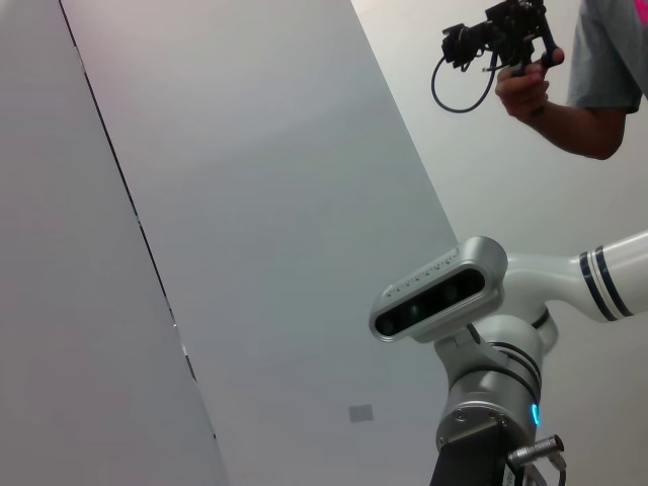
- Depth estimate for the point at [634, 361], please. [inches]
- It's roughly 76.7 in from the lens.
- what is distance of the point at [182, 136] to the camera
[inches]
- About 35.1 in from the camera.
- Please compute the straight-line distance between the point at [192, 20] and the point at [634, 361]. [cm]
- roughly 171.6 cm
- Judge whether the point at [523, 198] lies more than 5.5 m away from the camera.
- Nope
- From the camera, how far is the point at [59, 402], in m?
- Close to 0.617 m.
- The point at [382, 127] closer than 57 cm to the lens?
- Nope
